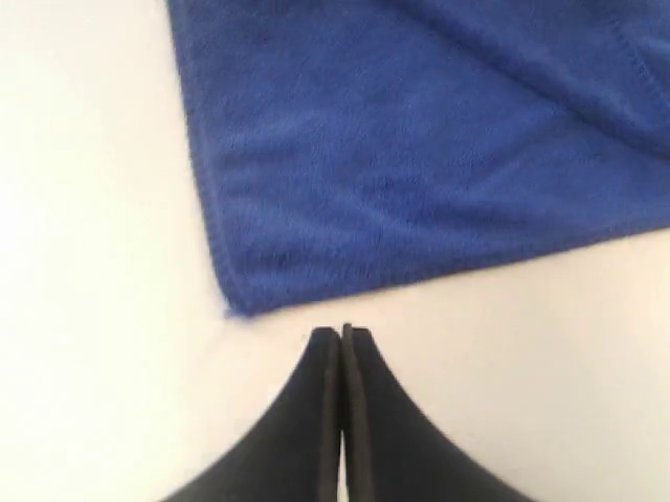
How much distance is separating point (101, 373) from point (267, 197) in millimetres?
80

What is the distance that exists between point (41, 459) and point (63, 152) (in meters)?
0.103

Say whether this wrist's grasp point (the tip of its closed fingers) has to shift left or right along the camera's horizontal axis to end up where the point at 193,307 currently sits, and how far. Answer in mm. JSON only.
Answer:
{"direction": "left", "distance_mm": 49}

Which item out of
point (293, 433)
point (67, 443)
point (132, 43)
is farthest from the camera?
point (132, 43)

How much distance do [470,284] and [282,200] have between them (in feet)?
0.249

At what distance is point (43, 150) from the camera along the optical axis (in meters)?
0.187

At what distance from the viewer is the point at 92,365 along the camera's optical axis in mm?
164

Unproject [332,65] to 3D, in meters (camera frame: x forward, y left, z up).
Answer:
(0.219, 0.000, 0.069)

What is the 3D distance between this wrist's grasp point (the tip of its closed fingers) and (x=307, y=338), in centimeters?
5.7

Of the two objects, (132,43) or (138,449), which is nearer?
(138,449)

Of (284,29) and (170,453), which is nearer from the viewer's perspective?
(170,453)

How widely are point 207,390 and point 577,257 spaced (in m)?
0.143

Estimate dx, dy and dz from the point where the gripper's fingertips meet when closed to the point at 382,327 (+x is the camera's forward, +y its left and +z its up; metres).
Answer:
(0.058, -0.015, -0.003)

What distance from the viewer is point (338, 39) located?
224 mm

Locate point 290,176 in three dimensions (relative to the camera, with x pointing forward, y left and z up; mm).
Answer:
(196, 16, 20)

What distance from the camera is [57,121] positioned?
0.192m

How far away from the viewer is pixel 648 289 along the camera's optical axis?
195 millimetres

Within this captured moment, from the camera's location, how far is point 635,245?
203 millimetres

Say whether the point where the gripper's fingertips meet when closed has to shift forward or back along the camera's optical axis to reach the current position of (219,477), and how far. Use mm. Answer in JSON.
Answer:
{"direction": "back", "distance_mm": 56}

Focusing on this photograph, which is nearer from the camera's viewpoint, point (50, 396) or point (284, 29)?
point (50, 396)

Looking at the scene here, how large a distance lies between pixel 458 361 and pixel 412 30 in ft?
0.478

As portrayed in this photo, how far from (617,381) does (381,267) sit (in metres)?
0.090

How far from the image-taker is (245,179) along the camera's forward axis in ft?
0.635

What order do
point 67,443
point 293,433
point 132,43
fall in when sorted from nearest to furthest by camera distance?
point 293,433, point 67,443, point 132,43

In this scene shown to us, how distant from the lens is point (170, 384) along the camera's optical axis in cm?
16.5

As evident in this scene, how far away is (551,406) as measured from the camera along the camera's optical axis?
6.92 inches

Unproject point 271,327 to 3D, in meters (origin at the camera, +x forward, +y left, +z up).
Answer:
(0.175, 0.021, -0.034)
